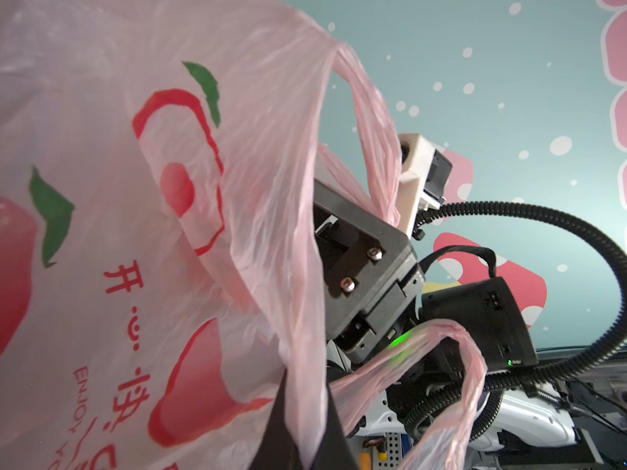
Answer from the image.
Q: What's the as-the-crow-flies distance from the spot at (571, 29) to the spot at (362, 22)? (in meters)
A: 0.338
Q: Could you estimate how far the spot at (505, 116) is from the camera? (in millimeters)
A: 488
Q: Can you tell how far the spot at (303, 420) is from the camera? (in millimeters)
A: 68
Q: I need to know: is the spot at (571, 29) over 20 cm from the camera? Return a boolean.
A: true
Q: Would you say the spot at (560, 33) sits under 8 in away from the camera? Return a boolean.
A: false
